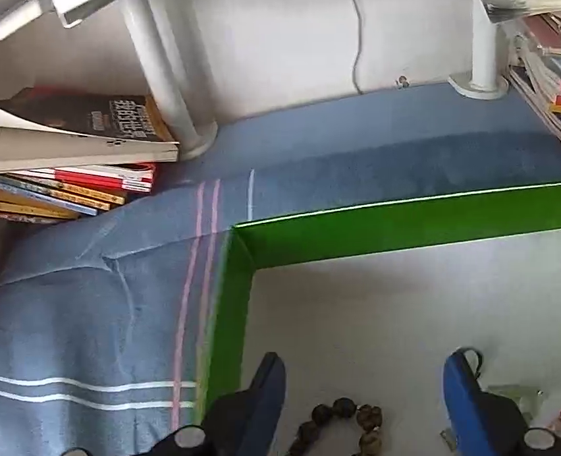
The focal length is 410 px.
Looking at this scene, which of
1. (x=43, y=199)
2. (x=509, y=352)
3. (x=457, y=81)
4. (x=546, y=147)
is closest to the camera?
(x=509, y=352)

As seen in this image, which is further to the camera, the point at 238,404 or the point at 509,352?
the point at 509,352

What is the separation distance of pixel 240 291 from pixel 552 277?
18.7cm

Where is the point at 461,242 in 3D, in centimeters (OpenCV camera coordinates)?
(9.6, 0.7, 20.2)

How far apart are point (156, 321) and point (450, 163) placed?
25.4 cm

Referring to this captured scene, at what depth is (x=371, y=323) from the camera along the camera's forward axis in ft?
0.745

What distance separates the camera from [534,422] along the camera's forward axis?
15.3cm

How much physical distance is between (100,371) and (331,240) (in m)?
0.189

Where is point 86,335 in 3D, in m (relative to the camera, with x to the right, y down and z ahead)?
(-0.155, 0.078, 0.284)

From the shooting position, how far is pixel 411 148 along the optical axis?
31.6cm

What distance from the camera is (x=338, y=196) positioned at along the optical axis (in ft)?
0.999

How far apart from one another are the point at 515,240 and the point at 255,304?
0.149 meters

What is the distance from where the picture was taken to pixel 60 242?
1.247 feet

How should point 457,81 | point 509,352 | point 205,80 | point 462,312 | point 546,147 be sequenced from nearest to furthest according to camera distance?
point 509,352 → point 462,312 → point 546,147 → point 457,81 → point 205,80

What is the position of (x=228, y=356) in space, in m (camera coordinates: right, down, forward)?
(-0.025, 0.056, 0.173)

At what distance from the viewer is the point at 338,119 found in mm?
418

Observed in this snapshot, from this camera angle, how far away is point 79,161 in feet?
1.152

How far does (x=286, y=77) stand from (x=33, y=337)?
1.282 ft

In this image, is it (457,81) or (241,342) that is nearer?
(241,342)

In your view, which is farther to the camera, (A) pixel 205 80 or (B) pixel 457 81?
(A) pixel 205 80

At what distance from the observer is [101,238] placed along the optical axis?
0.362 m

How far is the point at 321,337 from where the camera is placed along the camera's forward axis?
0.229 meters

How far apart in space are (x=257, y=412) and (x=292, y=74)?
0.443 m
